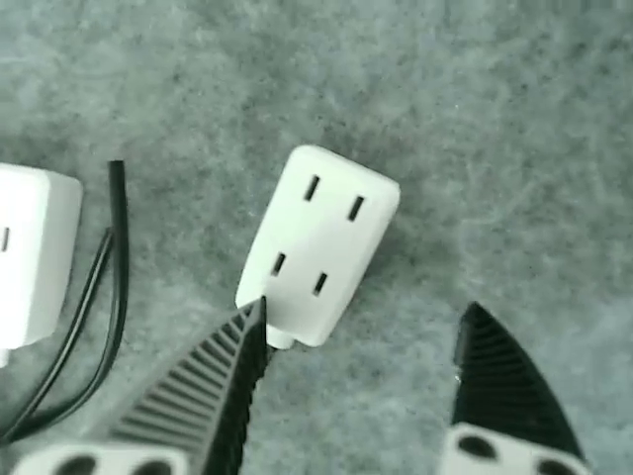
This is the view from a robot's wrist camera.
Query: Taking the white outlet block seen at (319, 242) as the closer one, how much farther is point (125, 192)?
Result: 2.1 cm.
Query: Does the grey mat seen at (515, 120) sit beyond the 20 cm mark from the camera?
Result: No.
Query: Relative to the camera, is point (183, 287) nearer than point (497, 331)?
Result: No.
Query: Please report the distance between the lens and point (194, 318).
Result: 13.9 cm.
